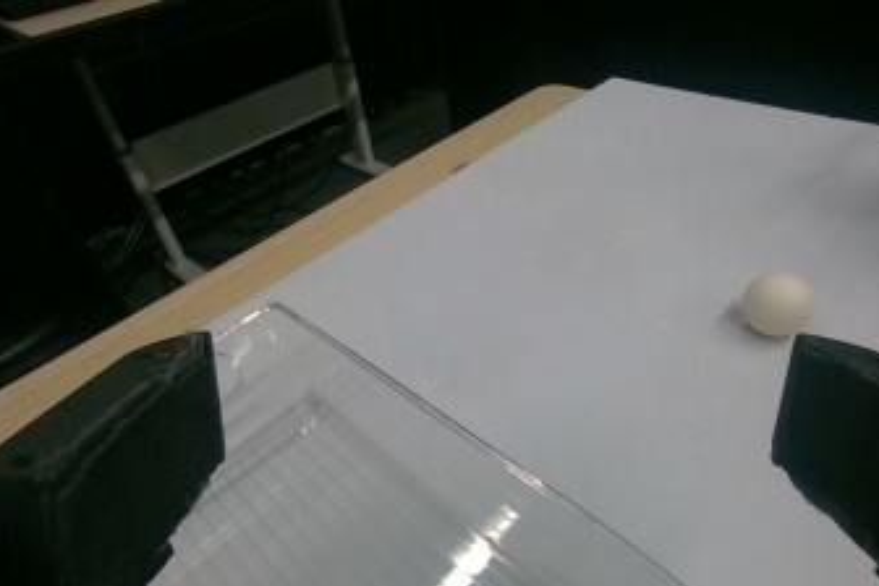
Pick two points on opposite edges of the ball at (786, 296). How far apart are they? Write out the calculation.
Actual span: about 3.9 cm
Edges: (757, 327), (803, 280)
Span in pixels = sqrt((803 - 757)^2 + (327 - 280)^2) = 66 px
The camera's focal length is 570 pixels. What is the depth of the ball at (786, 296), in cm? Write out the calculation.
Distance from the camera = focal length * actual span / span in pixels = 570 * 3.9 / 66 = 33.7 cm
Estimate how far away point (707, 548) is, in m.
0.271
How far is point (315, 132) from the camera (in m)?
2.455
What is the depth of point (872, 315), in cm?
36.9
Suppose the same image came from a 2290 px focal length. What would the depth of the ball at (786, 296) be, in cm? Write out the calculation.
Distance from the camera = focal length * actual span / span in pixels = 2290 * 3.9 / 66 = 135.3 cm
